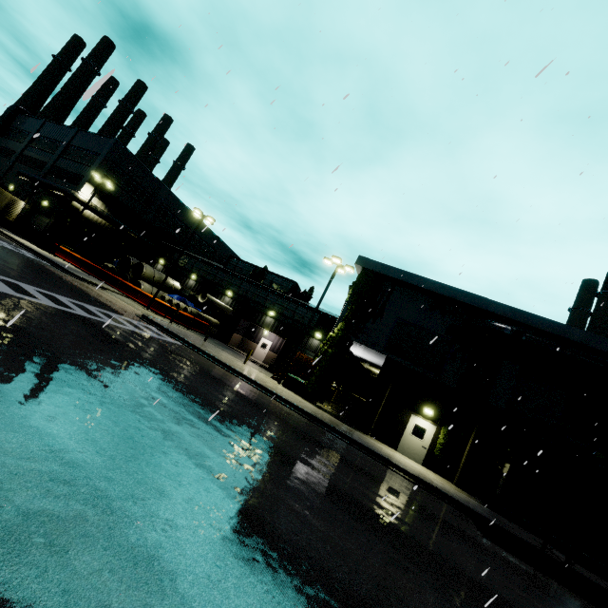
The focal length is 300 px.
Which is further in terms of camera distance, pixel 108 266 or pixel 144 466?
pixel 108 266

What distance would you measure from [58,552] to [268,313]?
3108 cm

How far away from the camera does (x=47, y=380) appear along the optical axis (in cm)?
573

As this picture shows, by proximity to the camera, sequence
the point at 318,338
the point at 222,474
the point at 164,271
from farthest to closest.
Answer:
1. the point at 164,271
2. the point at 318,338
3. the point at 222,474

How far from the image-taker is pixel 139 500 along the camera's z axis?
153 inches

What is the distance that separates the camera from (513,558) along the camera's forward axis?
32.3 ft

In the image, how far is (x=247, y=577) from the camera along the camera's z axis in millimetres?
3562

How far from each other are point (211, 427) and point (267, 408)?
18.5 feet

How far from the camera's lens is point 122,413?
5934 millimetres

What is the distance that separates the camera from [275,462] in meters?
7.51

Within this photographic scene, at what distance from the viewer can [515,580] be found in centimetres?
791

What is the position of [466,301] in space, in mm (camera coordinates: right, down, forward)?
(10057, -147, 18766)

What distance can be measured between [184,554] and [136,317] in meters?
19.0

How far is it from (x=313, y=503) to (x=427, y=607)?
7.98ft

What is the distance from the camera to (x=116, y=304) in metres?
21.2

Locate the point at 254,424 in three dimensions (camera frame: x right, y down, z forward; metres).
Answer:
(-1.60, 3.87, 9.78)

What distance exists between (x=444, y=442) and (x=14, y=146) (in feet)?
202

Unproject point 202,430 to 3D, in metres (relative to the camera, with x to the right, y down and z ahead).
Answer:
(-2.37, 2.98, 7.13)

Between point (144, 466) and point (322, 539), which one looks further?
point (322, 539)

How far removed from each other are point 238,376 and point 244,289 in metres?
19.9

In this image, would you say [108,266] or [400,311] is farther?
[108,266]

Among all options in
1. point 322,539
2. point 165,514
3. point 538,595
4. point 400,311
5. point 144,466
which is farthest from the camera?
point 400,311

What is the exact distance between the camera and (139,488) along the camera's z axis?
4.10m
